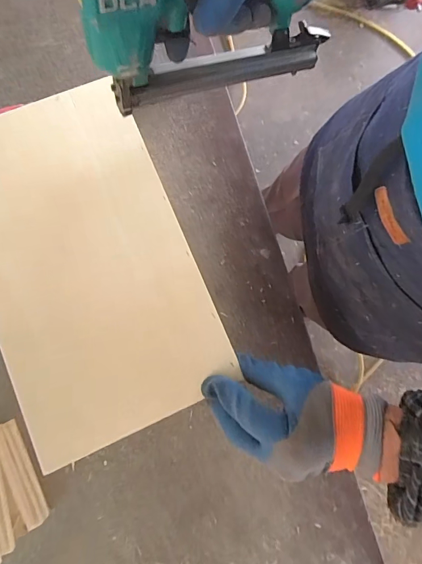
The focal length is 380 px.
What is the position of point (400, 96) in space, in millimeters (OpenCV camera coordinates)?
(199, -195, 380)

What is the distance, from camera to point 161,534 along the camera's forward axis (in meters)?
0.484

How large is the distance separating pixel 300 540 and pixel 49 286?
0.425 metres

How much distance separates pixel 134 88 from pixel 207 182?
215 millimetres

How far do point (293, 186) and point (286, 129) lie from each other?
0.631 m

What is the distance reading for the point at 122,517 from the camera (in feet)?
1.580

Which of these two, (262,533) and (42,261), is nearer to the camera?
(42,261)

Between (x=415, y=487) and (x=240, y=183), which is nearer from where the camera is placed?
(x=415, y=487)

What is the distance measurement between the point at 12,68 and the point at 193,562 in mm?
688

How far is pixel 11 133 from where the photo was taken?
1.220ft

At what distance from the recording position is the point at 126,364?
36.7 centimetres

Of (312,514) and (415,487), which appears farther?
(312,514)

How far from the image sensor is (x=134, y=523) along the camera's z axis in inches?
19.04

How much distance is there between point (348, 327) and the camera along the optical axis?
62.3 centimetres

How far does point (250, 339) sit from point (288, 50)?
344 mm

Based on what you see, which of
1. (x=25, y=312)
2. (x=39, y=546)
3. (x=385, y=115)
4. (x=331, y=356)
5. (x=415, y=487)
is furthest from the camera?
(x=331, y=356)

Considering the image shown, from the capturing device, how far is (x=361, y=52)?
130.4 centimetres

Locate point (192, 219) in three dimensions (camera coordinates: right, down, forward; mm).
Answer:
(-25, -88, 511)

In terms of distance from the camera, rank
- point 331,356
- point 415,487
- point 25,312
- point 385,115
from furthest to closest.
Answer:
point 331,356
point 385,115
point 25,312
point 415,487

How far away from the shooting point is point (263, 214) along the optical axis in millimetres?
538

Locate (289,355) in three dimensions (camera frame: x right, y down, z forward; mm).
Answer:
(104, 94, 518)

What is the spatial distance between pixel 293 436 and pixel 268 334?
20.1 cm

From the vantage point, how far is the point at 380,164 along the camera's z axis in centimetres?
36.9
